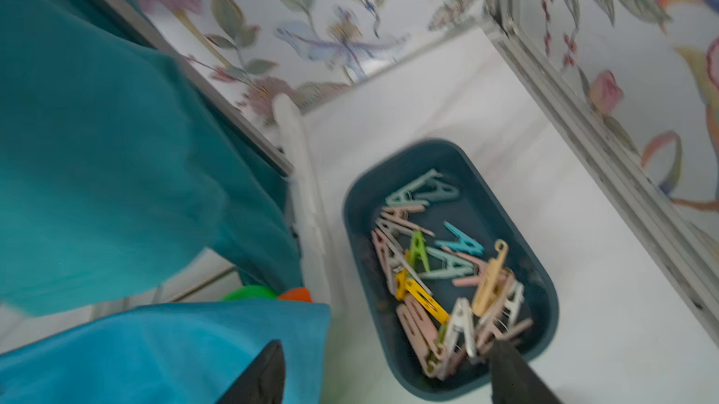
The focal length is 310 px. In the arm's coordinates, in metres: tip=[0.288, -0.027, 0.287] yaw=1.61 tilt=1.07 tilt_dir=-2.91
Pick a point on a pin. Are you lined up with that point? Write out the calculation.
Pin: at (454, 266)
Going straight down, the gripper lands at: (472, 388)
Gap right in the picture ~ -0.010 m
Gap up in the picture ~ 0.114 m
Picture right, in the arm's axes = (cos(yaw), sin(yaw)) = (cos(1.61), sin(1.61)) = (-0.039, 0.999)
Picture up, in the arm's axes = (-sin(yaw), cos(yaw)) = (-0.999, -0.039)
Move = gap right * picture right + gap up * picture up = -0.010 * (-0.039, 0.999) + 0.114 * (-0.999, -0.039) = (-0.113, -0.014) m
Target = tip + move = (0.288, -0.027) + (-0.113, -0.014) = (0.175, -0.041) m
Length of the move = sqrt((-0.113)**2 + (-0.014)**2) = 0.114 m
Lined up (within 0.02 m)? 0.114 >= 0.02, so no
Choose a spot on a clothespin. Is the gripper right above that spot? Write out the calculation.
Clothespin: at (485, 294)
Going straight down, the gripper lands at: (472, 388)
Gap right in the picture ~ 0.021 m
Gap up in the picture ~ 0.079 m
Picture right, in the arm's axes = (cos(yaw), sin(yaw)) = (cos(1.61), sin(1.61)) = (-0.039, 0.999)
Picture up, in the arm's axes = (-sin(yaw), cos(yaw)) = (-0.999, -0.039)
Move = gap right * picture right + gap up * picture up = 0.021 * (-0.039, 0.999) + 0.079 * (-0.999, -0.039) = (-0.080, 0.018) m
Target = tip + move = (0.288, -0.027) + (-0.080, 0.018) = (0.208, -0.009) m
Length of the move = sqrt((-0.080)**2 + 0.018**2) = 0.082 m
Lined up (within 0.02 m)? 0.082 >= 0.02, so no
